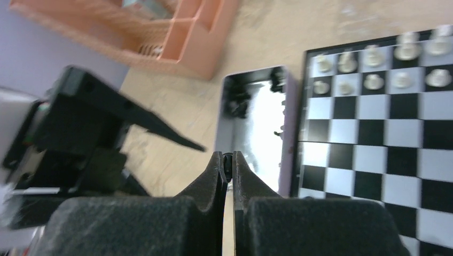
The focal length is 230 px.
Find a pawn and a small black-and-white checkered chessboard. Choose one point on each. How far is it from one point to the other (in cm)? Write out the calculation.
Pawn: pixel (439, 77), depth ≈ 24.9 cm
Small black-and-white checkered chessboard: pixel (376, 134), depth ≈ 27.6 cm
Difference in the image plane ≈ 8.1 cm
Depth difference = 27.6 - 24.9 = 2.7 cm
Distance = sqrt(difference in the image plane^2 + depth difference^2) = sqrt(8.1^2 + 2.7^2) = 8.5 cm
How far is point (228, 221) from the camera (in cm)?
10.1
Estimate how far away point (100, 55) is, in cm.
63.5
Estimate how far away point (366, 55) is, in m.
0.300
